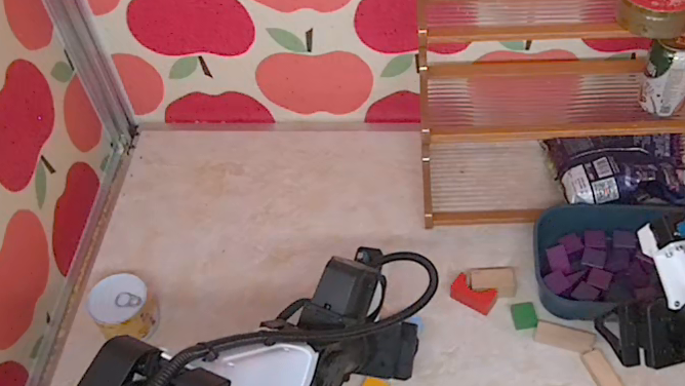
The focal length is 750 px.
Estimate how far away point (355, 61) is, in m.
1.172
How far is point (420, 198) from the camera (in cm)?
110.5
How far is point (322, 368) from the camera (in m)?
0.699
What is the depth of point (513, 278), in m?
1.025
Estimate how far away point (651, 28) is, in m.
0.917
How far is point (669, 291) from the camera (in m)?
0.739
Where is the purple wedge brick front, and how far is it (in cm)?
(558, 262), 104.0 cm
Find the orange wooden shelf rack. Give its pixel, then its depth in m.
(535, 93), 1.218 m
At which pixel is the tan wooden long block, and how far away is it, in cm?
(605, 377), 94.8 cm
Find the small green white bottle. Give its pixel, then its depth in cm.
(666, 86), 98.4 cm
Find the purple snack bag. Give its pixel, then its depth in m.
(595, 168), 1.083 m
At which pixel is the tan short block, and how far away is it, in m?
(505, 279), 1.028 m
